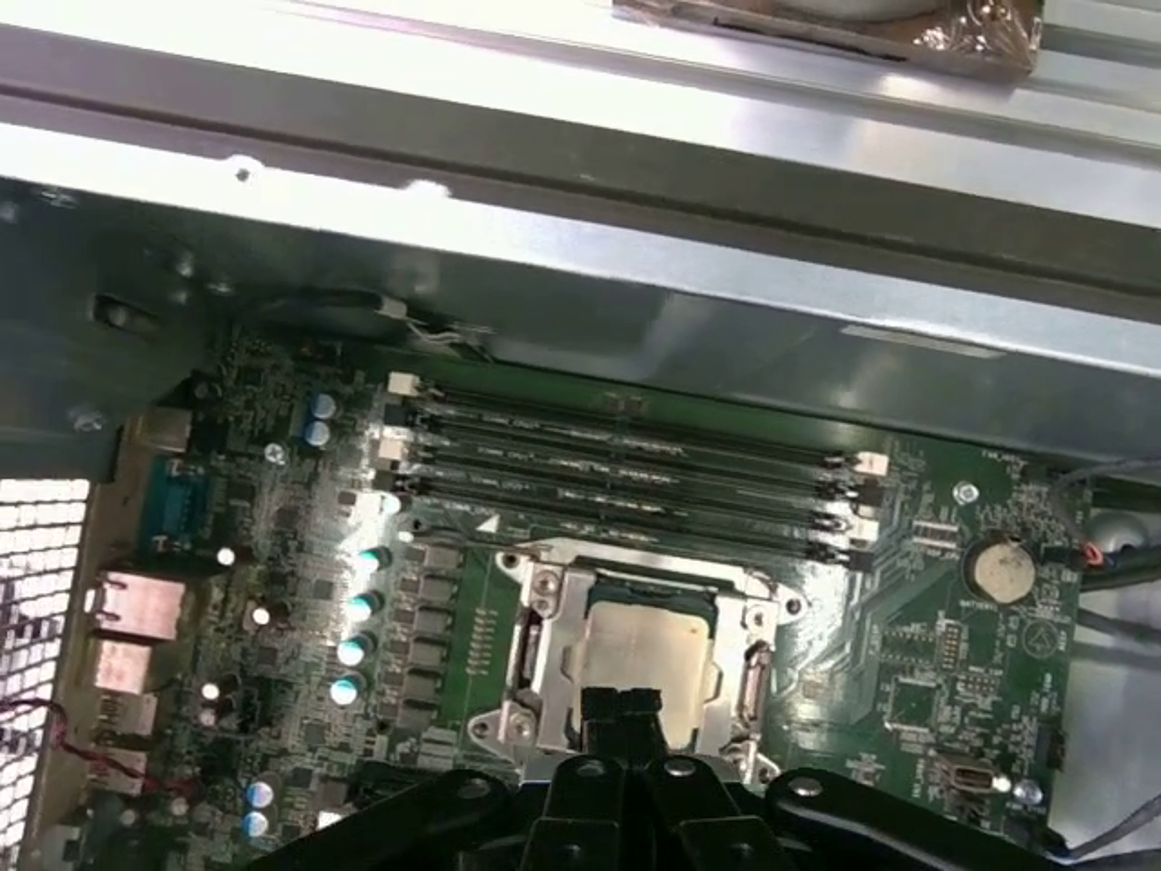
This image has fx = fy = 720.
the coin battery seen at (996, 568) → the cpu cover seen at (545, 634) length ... 15 centimetres
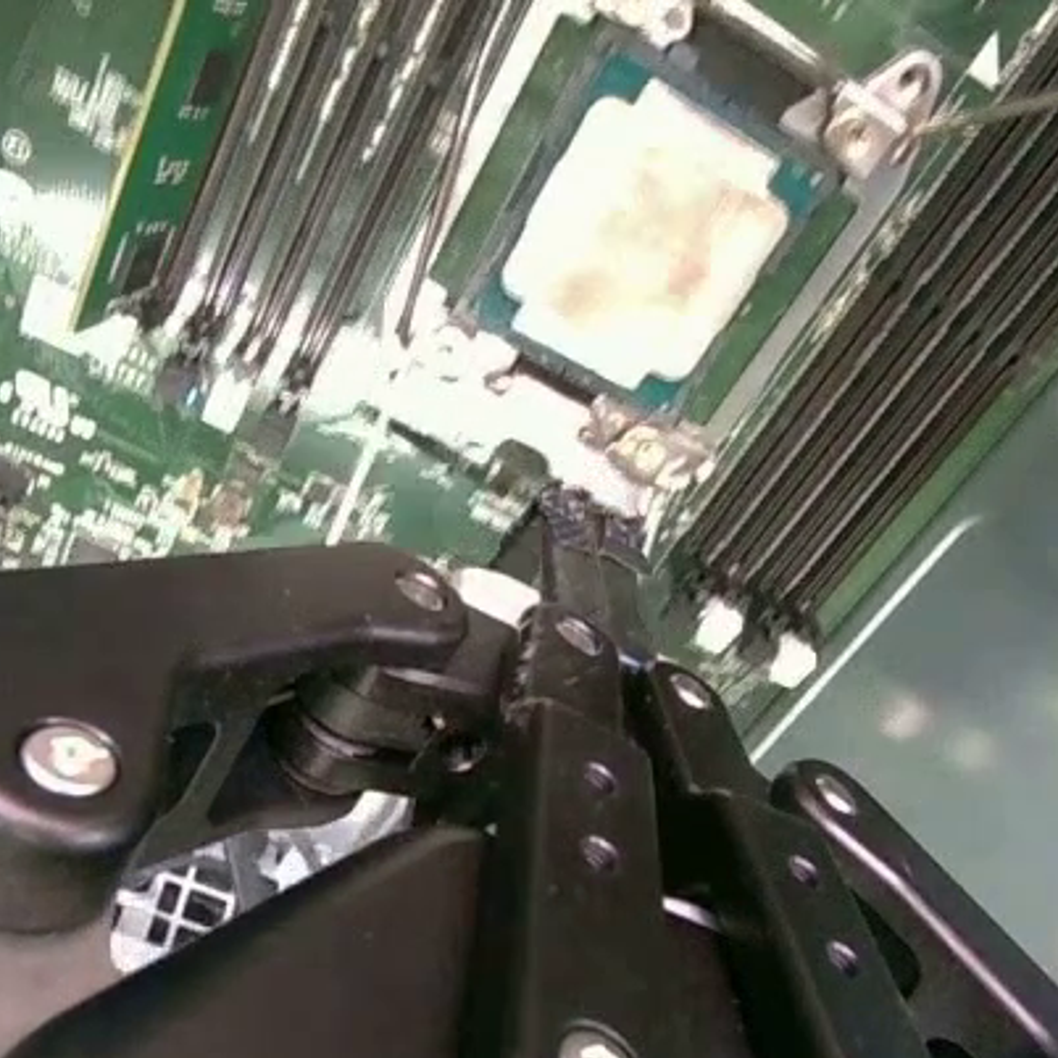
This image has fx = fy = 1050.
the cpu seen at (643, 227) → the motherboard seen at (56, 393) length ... 12 centimetres
